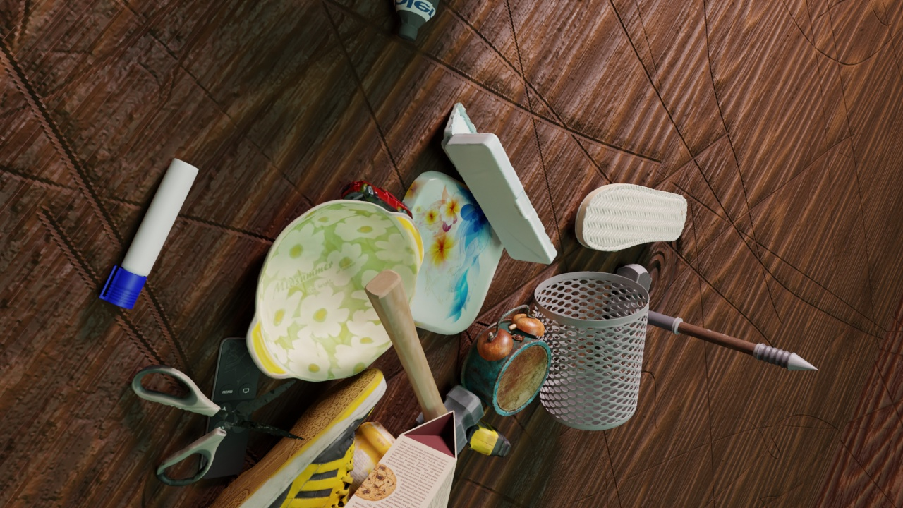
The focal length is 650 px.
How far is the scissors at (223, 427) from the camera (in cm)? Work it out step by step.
Opposite edges: (131, 381), (294, 381)
True size parallel to the image plane ≈ 15.2 cm
Size in the image = 294 - 131 = 163 px
Distance = focal length * true size / size in the image = 650 * 15.2 / 163 = 60.6 cm
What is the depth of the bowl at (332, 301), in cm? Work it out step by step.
Opposite edges: (334, 199), (334, 379)
True size parallel to the image plane ≈ 18.6 cm
Size in the image = 379 - 199 = 180 px
Distance = focal length * true size / size in the image = 650 * 18.6 / 180 = 67.2 cm
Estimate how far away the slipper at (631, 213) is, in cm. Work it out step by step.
Opposite edges: (576, 215), (686, 215)
True size parallel to the image plane ≈ 17.6 cm
Size in the image = 686 - 576 = 110 px
Distance = focal length * true size / size in the image = 650 * 17.6 / 110 = 104.0 cm
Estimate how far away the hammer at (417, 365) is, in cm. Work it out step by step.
Opposite edges: (366, 284), (466, 442)
True size parallel to the image plane ≈ 21.2 cm
Size in the image = sqrt((466 - 366)^2 + (442 - 284)^2) = 187 px
Distance = focal length * true size / size in the image = 650 * 21.2 / 187 = 73.7 cm
